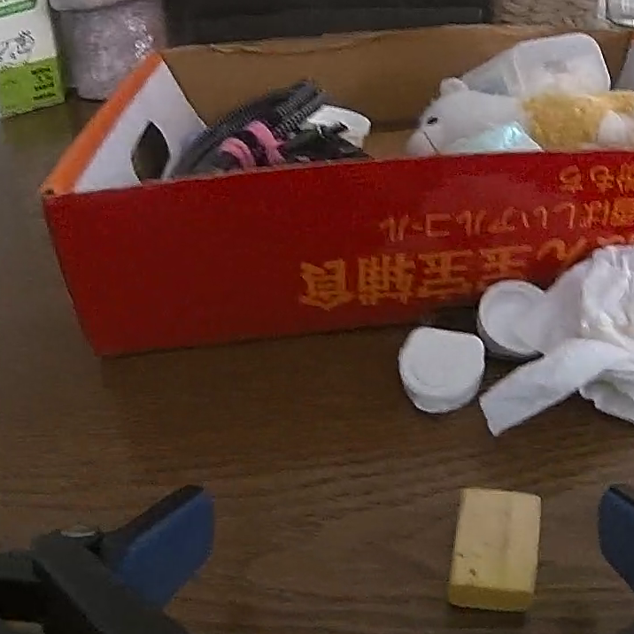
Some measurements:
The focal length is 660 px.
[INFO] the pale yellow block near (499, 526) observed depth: 6.6 inches.
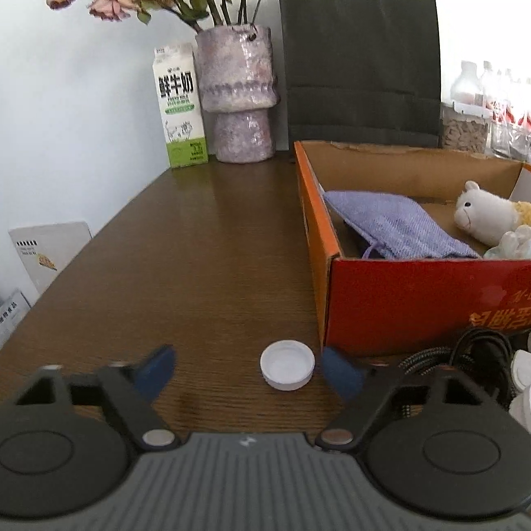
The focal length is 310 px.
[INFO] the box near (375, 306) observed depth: 5.5 inches.
